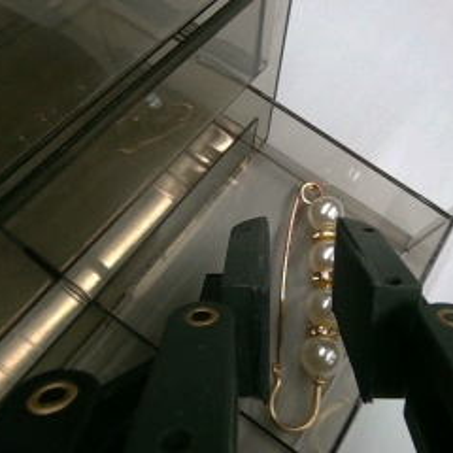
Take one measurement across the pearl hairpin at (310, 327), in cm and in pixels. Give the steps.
Physical size ≈ 6.9 cm
Edge pixels: (300, 430), (324, 193)
Size in pixels = √((324 - 300)² + (430 - 193)²) = 238 px
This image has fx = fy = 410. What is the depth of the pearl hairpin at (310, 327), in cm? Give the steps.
Distance from the camera = focal length · physical size / size in pixels = 410 · 6.9 / 238 = 11.9 cm
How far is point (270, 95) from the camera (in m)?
0.13
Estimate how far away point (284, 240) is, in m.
0.13
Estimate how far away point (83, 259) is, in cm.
9.3
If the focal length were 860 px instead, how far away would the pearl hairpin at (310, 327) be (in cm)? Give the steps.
Distance from the camera = focal length · physical size / size in pixels = 860 · 6.9 / 238 = 24.9 cm
